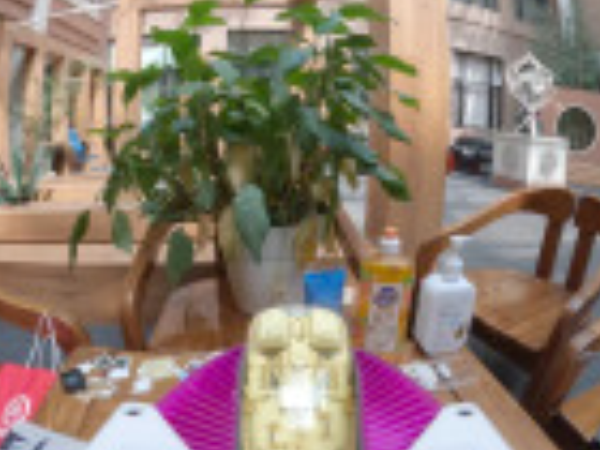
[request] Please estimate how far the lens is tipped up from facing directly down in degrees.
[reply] 74 deg.
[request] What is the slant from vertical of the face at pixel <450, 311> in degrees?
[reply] 3 deg.
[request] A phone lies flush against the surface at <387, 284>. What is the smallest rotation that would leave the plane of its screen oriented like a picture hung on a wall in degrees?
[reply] 5 deg.
